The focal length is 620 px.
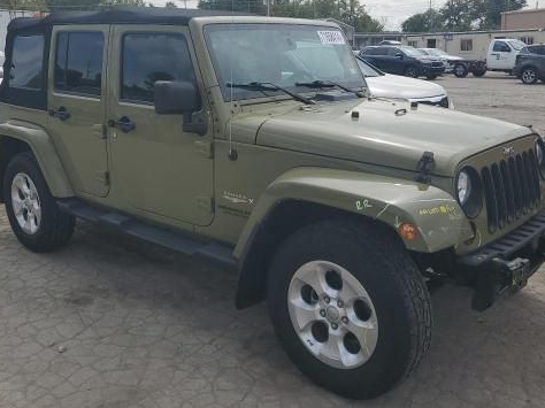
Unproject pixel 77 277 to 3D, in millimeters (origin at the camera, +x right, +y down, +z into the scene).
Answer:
(-1513, 570, 4838)

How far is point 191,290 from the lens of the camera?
15.1 feet

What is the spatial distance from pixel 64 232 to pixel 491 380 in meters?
3.50

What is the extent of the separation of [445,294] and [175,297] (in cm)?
192

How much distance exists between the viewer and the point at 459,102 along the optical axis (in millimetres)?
17242

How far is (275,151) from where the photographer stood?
3.48 m

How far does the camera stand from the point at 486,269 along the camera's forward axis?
119 inches

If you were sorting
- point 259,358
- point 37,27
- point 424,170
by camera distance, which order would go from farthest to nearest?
point 37,27 > point 259,358 > point 424,170

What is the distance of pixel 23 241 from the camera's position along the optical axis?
17.6 ft

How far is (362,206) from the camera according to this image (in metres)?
2.89

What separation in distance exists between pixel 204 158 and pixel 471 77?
28.5m

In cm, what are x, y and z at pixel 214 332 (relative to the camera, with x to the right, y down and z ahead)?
(-37, 81, 396)

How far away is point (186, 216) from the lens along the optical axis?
4.05 m

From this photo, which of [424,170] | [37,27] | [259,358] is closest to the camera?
[424,170]

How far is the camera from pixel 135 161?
4294 millimetres

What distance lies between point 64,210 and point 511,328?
333cm

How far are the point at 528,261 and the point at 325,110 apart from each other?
145cm

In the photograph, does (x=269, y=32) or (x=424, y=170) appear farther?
(x=269, y=32)

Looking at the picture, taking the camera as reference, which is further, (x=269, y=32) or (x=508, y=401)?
(x=269, y=32)

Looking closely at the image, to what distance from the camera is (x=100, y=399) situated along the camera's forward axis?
325 cm

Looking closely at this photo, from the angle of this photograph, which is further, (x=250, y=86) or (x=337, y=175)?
(x=250, y=86)

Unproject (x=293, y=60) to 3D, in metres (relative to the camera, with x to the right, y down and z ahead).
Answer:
(0.14, -0.97, 4.15)

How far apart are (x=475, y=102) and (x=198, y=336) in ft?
49.2
